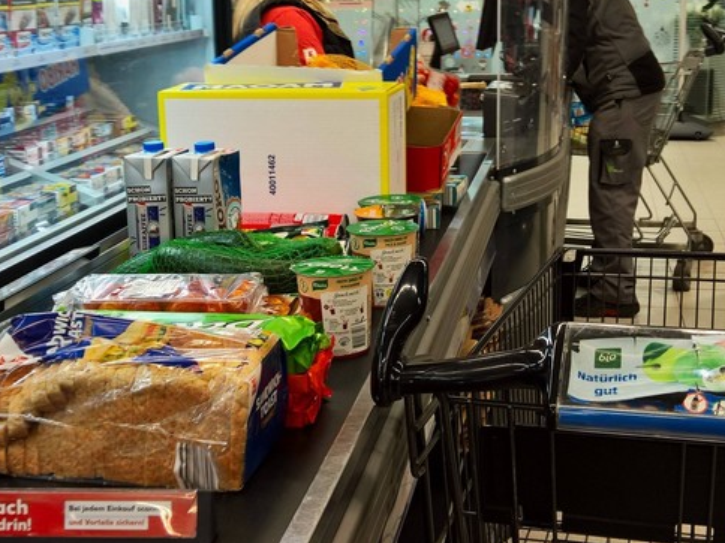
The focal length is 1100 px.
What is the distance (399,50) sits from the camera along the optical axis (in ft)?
9.41

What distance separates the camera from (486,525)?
4.52 ft

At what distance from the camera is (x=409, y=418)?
1166 millimetres

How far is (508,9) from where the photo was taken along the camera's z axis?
3873 mm

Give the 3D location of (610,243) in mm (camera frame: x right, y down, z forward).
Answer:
(1174, -136, 5244)

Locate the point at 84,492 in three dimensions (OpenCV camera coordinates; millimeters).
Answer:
(-294, 234, 1158)

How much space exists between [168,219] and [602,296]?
812mm

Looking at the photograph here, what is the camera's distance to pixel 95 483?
1.26 m

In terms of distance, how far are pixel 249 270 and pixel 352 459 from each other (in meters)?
0.54

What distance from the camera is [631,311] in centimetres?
169

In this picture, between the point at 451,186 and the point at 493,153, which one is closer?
the point at 451,186

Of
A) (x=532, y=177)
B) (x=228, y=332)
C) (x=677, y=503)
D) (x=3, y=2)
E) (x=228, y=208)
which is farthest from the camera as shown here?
(x=532, y=177)

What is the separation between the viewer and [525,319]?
1.70 m

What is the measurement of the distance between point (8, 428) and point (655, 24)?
9583mm

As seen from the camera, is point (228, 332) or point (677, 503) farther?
point (228, 332)

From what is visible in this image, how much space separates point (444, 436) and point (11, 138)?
88.4 inches

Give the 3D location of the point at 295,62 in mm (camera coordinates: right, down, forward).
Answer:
(-184, -578, 2999)

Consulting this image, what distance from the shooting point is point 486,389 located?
3.53 ft

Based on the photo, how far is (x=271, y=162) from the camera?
7.88 feet

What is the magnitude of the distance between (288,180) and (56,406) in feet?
3.95

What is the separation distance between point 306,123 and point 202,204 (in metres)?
0.40

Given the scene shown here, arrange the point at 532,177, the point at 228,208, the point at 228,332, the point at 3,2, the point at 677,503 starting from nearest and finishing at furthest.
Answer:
1. the point at 677,503
2. the point at 228,332
3. the point at 228,208
4. the point at 3,2
5. the point at 532,177

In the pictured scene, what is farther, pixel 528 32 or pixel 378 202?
pixel 528 32
